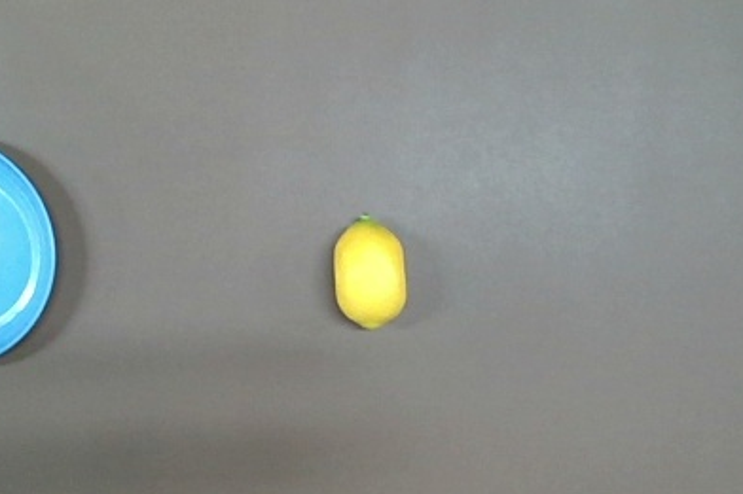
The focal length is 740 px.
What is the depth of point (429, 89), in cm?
61.5
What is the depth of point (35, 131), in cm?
61.9
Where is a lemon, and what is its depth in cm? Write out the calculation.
Position in the image: (370, 273)
Edge pixels: (365, 216), (374, 327)
Size in the image = √((374 − 365)² + (327 − 216)²) = 111 px
Physical size ≈ 9.1 cm
Distance = focal length × physical size / size in the image = 740 × 9.1 / 111 = 60.7 cm
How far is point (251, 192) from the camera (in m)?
0.625
